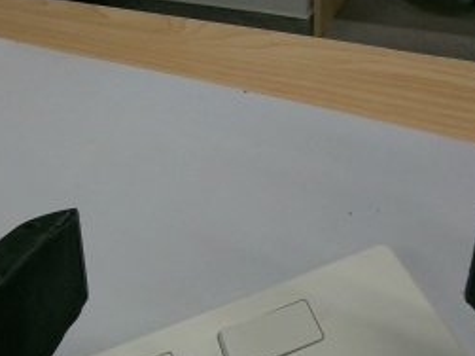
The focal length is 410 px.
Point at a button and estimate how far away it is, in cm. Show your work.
Position in the image: (269, 336)
Endpoints: (224, 354), (314, 318)
Size in the image = sqrt((314 - 224)^2 + (354 - 318)^2) = 97 px
Actual size: about 2.9 cm
Depth = focal length * actual size / size in the image = 410 * 2.9 / 97 = 12.3 cm
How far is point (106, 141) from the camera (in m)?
0.23
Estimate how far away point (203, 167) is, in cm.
20.5
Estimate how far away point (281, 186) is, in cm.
19.0
